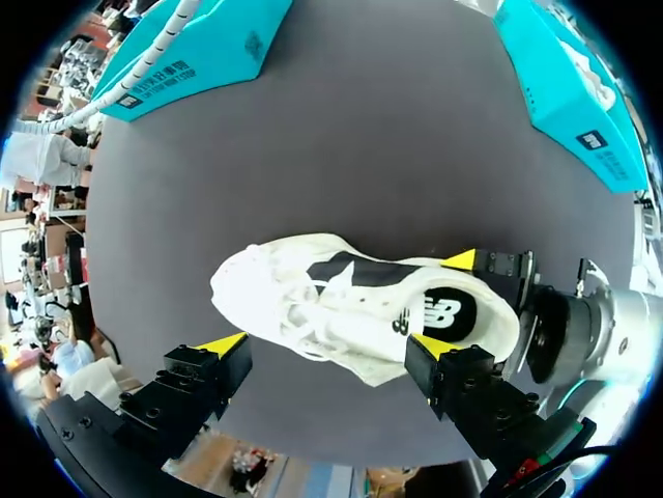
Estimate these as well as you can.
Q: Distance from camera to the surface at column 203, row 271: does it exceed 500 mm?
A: No.
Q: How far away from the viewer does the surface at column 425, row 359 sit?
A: 9 cm.
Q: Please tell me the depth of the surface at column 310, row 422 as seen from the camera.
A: 27 cm.
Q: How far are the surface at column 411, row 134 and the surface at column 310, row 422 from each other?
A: 42 cm.
